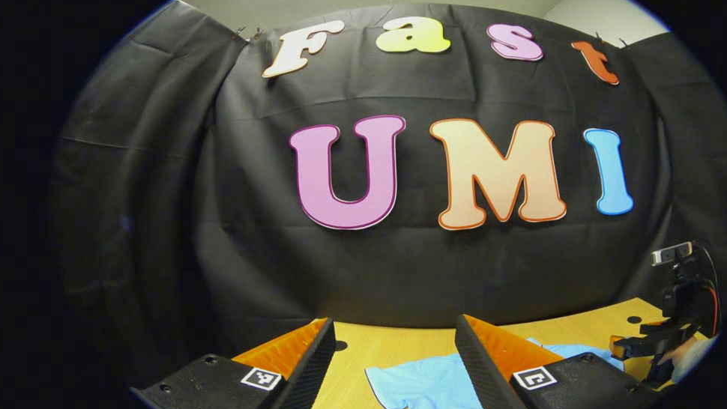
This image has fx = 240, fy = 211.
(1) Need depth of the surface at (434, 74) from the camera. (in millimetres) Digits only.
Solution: 580
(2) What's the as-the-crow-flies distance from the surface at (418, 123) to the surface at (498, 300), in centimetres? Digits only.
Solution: 54
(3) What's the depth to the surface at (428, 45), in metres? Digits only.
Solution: 0.60
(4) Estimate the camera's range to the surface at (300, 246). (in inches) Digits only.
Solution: 24
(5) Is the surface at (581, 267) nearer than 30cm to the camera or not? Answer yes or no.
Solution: no
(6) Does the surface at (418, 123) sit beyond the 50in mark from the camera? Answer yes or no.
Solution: no
